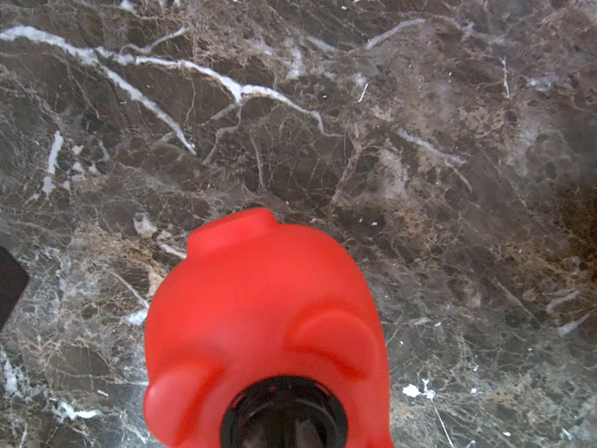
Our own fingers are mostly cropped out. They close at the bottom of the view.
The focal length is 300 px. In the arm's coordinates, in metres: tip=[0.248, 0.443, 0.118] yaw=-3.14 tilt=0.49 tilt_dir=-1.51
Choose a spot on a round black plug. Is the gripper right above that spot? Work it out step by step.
Round black plug: at (332, 417)
Spot straight below the gripper: (282, 442)
Offset right in the image: about 0.016 m
Offset up in the image: about 0.005 m
Image right, in the arm's axes = (cos(yaw), sin(yaw)) = (cos(-3.14), sin(-3.14)) = (-1.000, -0.002)
Image up, in the arm's axes = (-sin(yaw), cos(yaw)) = (0.002, -1.000)
Move = offset right * image right + offset up * image up = 0.016 * (-1.000, -0.002) + 0.005 * (0.002, -1.000) = (-0.016, -0.005) m
New position = tip + move = (0.248, 0.443) + (-0.016, -0.005) = (0.232, 0.438) m
Length of the move = sqrt((-0.016)^2 + (-0.005)^2) = 0.017 m
Lined up (within 0.02 m)? 0.017 < 0.02, so yes
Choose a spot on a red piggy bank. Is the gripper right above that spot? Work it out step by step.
Red piggy bank: at (261, 300)
Spot straight below the gripper: (282, 442)
Offset right in the image: about -0.008 m
Offset up in the image: about 0.041 m
Image right, in the arm's axes = (cos(yaw), sin(yaw)) = (cos(-3.14), sin(-3.14)) = (-1.000, -0.002)
Image up, in the arm's axes = (-sin(yaw), cos(yaw)) = (0.002, -1.000)
Move = offset right * image right + offset up * image up = -0.008 * (-1.000, -0.002) + 0.041 * (0.002, -1.000) = (0.008, -0.041) m
New position = tip + move = (0.248, 0.443) + (0.008, -0.041) = (0.256, 0.402) m
Length of the move = sqrt(0.008^2 + (-0.041)^2) = 0.042 m
Lined up (within 0.02 m)? 0.042 >= 0.02, so no
